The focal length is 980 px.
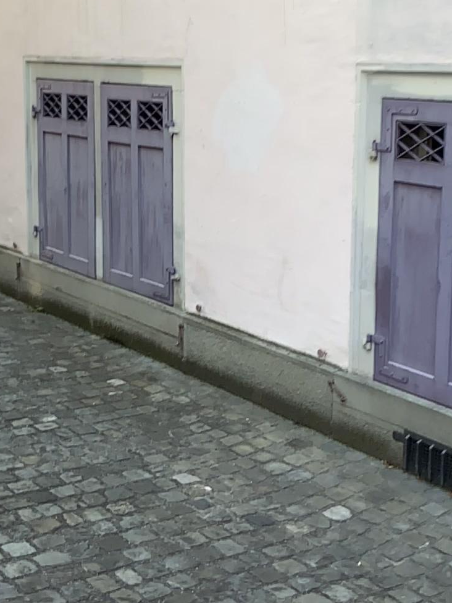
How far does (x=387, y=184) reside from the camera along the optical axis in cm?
386

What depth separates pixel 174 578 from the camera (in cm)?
301

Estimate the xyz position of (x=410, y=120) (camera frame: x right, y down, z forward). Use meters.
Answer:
(0.71, -0.69, 3.72)

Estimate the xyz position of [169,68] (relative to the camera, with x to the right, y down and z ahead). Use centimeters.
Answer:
(-28, -116, 484)

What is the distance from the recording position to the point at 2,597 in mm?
2812

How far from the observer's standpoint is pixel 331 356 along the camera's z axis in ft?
13.9

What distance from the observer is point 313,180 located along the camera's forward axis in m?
4.15

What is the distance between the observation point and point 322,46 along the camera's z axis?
3972 millimetres

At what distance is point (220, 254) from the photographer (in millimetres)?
4759

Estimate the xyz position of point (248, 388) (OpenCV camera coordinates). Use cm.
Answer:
(11, 40, 465)

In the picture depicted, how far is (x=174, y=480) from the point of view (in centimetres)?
375

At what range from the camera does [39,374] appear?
487 centimetres
